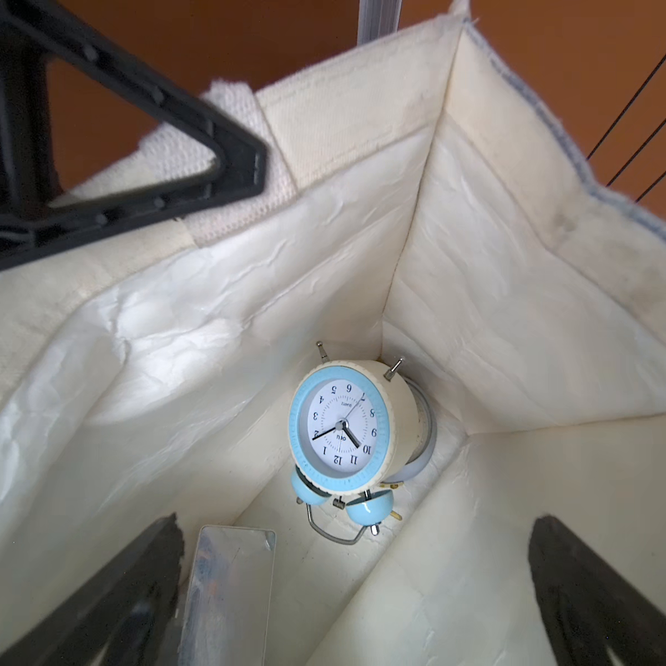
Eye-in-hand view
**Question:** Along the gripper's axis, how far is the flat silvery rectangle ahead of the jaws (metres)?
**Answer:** 0.098 meters

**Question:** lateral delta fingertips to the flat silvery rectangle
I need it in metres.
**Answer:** left: 0.091 meters

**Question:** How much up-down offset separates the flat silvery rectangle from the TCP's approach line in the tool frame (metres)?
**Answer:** down: 0.191 meters

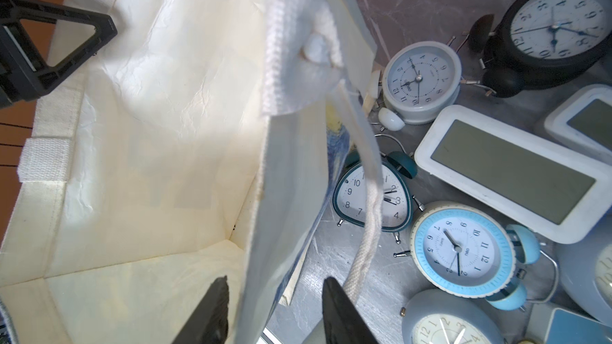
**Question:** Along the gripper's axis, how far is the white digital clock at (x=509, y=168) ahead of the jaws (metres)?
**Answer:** 0.132 meters

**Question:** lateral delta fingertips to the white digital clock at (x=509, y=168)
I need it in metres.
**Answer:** right: 0.221 meters

